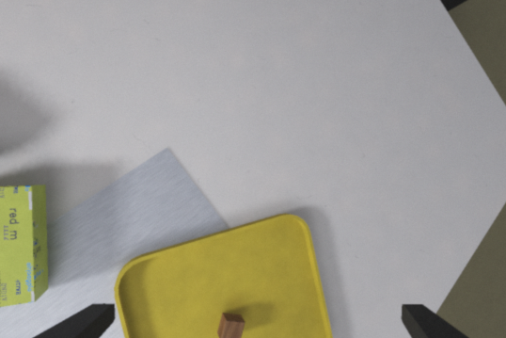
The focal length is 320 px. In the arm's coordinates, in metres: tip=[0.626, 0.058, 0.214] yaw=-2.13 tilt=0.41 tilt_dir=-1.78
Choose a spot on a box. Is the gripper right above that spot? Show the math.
Box: pixel (18, 245)
Where the gripper would land: (187, 220)
Gap right in the image ≈ -0.151 m
Gap up in the image ≈ -0.013 m
Image right, in the arm's axes = (cos(yaw), sin(yaw)) = (cos(-2.13), sin(-2.13)) = (-0.531, -0.848)
Image up, in the arm's axes = (-sin(yaw), cos(yaw)) = (0.848, -0.531)
Move = gap right · image right + gap up · image up = -0.151 · (-0.531, -0.848) + (-0.013) · (0.848, -0.531) = (0.069, 0.135) m
Goal = tip + move = (0.626, 0.058) + (0.069, 0.135) = (0.695, 0.193) m
Length of the move = √(0.069² + 0.135²) = 0.152 m
Lined up (within 0.02 m)? 0.152 ≥ 0.02, so no
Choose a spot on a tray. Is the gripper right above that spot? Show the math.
Tray: pixel (216, 281)
Where the gripper would land: (187, 220)
Gap right in the image ≈ 0.037 m
Gap up in the image ≈ -0.077 m
Image right, in the arm's axes = (cos(yaw), sin(yaw)) = (cos(-2.13), sin(-2.13)) = (-0.531, -0.848)
Image up, in the arm's axes = (-sin(yaw), cos(yaw)) = (0.848, -0.531)
Move = gap right · image right + gap up · image up = 0.037 · (-0.531, -0.848) + (-0.077) · (0.848, -0.531) = (-0.085, 0.010) m
Goal = tip + move = (0.626, 0.058) + (-0.085, 0.010) = (0.541, 0.068) m
Length of the move = √((-0.085)² + 0.010²) = 0.086 m
Lined up (within 0.02 m)? 0.086 ≥ 0.02, so no
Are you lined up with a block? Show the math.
Block: pixel (230, 328)
Where the gripper would land: (187, 220)
Gap right in the image ≈ 0.049 m
Gap up in the image ≈ -0.126 m
Image right, in the arm's axes = (cos(yaw), sin(yaw)) = (cos(-2.13), sin(-2.13)) = (-0.531, -0.848)
Image up, in the arm's axes = (-sin(yaw), cos(yaw)) = (0.848, -0.531)
Move = gap right · image right + gap up · image up = 0.049 · (-0.531, -0.848) + (-0.126) · (0.848, -0.531) = (-0.133, 0.025) m
Goal = tip + move = (0.626, 0.058) + (-0.133, 0.025) = (0.493, 0.083) m
Length of the move = √((-0.133)² + 0.025²) = 0.135 m
Lined up (within 0.02 m)? 0.135 ≥ 0.02, so no
